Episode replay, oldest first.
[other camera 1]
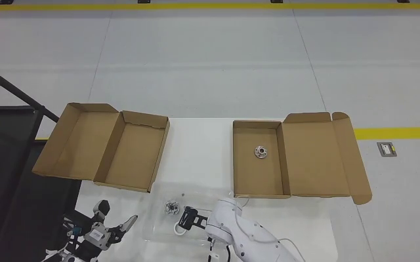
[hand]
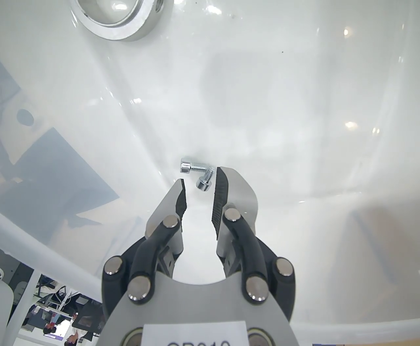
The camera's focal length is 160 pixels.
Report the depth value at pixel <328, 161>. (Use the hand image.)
11.4 centimetres.
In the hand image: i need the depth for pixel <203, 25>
8.1 centimetres.
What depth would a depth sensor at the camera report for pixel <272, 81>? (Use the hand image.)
9.1 centimetres.
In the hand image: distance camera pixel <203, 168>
13.9 centimetres.
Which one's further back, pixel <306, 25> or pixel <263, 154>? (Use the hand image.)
Pixel <263, 154>.
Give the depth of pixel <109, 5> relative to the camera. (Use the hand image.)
8.1 centimetres.
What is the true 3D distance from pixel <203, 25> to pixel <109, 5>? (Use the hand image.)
5.6 centimetres.
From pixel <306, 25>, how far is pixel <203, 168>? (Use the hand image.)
11.2 centimetres.
